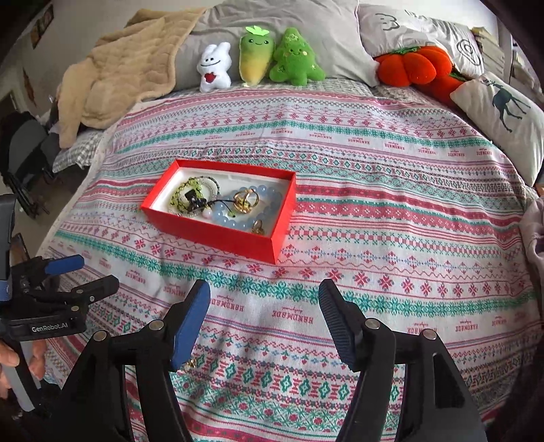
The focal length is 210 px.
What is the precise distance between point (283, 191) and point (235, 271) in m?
0.105

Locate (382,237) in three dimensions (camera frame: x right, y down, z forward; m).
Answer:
(0.138, 0.009, 0.220)

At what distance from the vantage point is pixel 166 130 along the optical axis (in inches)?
17.26

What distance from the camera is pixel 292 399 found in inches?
5.40

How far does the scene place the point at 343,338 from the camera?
0.073 meters

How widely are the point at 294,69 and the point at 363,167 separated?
1.358 ft

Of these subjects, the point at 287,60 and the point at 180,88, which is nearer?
the point at 287,60

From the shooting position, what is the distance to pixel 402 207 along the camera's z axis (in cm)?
23.6

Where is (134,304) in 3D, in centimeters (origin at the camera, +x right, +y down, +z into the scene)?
(-16.4, 9.3, 21.1)

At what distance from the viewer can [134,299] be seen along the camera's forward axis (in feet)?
0.707

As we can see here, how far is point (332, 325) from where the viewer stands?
0.089m

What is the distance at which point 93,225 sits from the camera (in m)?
0.284

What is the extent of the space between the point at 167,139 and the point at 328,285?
1.612 feet

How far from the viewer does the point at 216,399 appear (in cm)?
13.8

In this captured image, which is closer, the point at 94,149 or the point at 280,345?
the point at 280,345

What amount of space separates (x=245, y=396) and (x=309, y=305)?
108mm

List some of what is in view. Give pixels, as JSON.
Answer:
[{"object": "beige blanket", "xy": [122, 68]}, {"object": "dark chair", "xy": [24, 153]}, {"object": "orange plush pumpkin", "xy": [413, 65]}, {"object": "pale blue bead bracelet", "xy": [220, 218]}]
